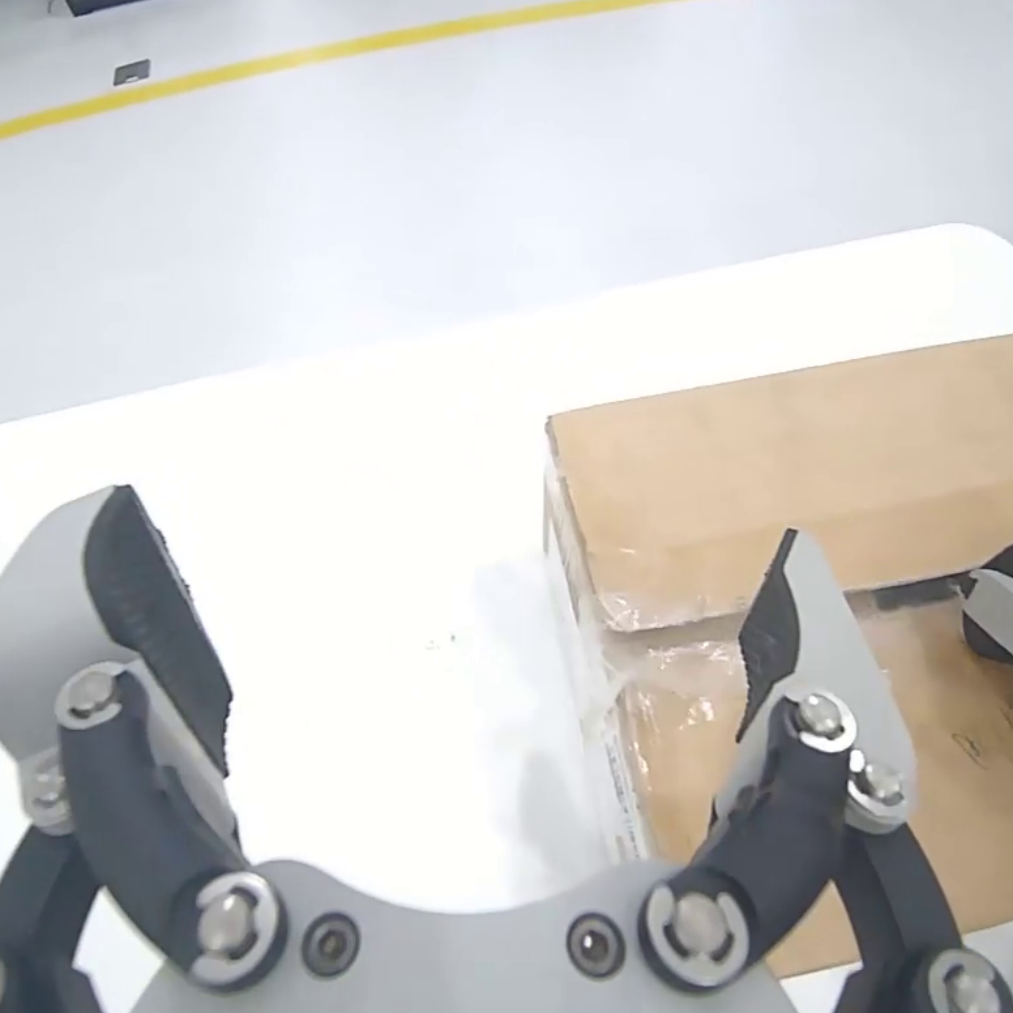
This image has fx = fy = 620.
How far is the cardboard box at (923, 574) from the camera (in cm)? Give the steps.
Actual size ≈ 25.3 cm
Edges: (885, 356), (985, 927)
Size in the image = √((985 − 885)² + (927 − 356)²) = 580 px
Depth = focal length × actual size / size in the image = 620 × 25.3 / 580 = 27.0 cm
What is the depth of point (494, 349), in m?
0.54
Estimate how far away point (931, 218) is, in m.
1.40
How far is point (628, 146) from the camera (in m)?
1.56
